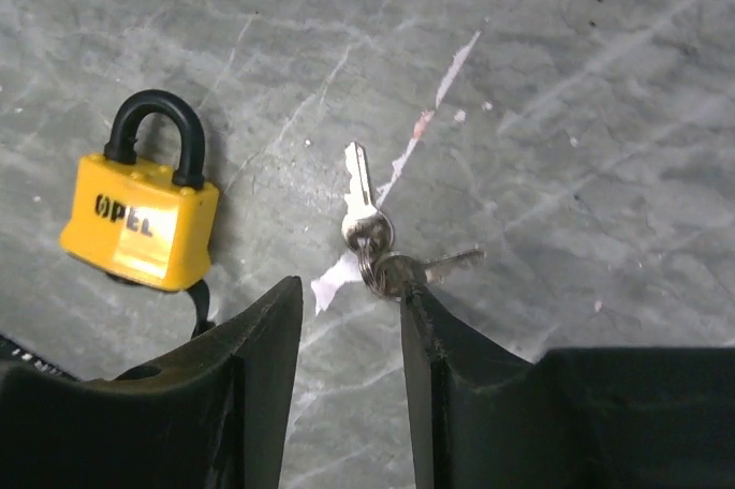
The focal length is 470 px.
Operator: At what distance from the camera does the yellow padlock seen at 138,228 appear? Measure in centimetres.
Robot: About 15.4 centimetres
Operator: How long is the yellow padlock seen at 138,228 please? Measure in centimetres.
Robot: About 6.4 centimetres
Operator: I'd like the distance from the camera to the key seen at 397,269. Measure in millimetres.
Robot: About 169 millimetres
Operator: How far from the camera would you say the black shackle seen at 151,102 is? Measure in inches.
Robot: About 6.0 inches
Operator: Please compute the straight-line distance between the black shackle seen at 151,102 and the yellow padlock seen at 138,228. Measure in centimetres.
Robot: About 4.2 centimetres
